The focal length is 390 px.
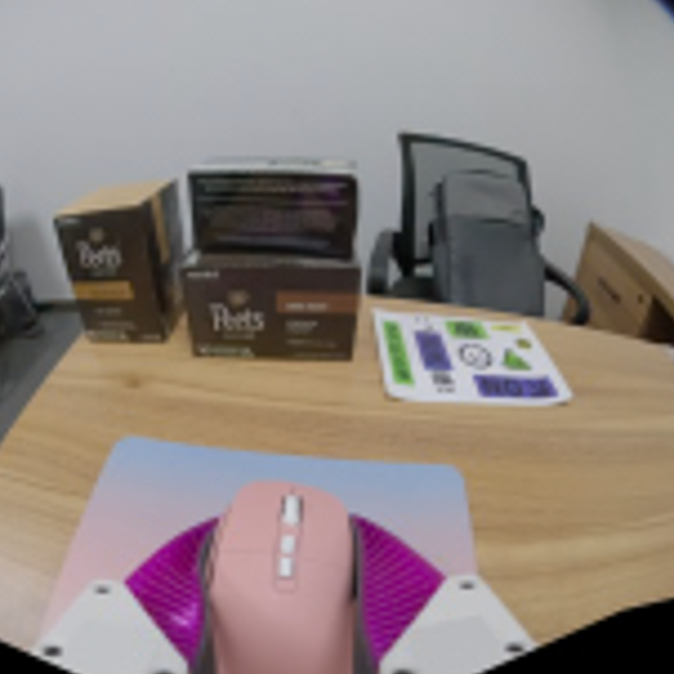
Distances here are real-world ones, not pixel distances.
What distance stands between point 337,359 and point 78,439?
241mm

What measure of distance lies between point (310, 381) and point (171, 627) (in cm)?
27.7

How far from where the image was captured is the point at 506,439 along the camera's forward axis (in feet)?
0.987

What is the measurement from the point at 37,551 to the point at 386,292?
808mm

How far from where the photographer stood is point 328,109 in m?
1.281

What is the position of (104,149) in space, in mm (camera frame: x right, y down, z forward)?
(-945, -837, 1311)

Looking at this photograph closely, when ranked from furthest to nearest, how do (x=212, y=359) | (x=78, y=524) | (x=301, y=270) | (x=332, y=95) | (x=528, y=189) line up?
(x=332, y=95) → (x=528, y=189) → (x=212, y=359) → (x=301, y=270) → (x=78, y=524)

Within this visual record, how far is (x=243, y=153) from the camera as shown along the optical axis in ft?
4.518

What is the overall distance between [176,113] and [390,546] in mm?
1619

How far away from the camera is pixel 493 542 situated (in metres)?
0.223

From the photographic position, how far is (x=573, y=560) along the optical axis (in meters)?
0.206

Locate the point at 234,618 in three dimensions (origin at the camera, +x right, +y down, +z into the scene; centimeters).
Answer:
(-2.7, 8.1, 8.9)

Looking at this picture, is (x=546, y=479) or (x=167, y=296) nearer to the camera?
(x=546, y=479)

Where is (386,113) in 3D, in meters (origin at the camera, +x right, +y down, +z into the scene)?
(0.213, -0.836, 1.285)

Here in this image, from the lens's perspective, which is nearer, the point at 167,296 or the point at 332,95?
the point at 167,296

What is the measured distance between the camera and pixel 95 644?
0.170 feet

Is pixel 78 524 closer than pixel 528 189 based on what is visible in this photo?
Yes

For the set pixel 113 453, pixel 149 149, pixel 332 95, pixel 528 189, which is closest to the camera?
pixel 113 453

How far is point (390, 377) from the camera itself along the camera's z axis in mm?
351

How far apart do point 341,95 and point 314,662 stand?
152.7 centimetres

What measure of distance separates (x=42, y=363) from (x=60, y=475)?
160.1 cm

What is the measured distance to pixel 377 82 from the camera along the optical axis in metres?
1.211

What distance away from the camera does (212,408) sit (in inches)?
12.03
